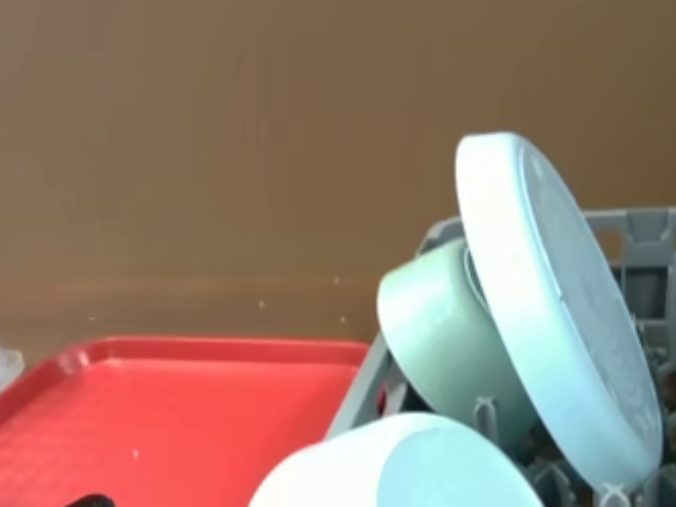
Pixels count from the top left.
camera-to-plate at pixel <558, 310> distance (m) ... 0.231
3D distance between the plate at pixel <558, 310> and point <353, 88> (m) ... 0.414
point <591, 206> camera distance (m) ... 0.573
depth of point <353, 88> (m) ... 0.604
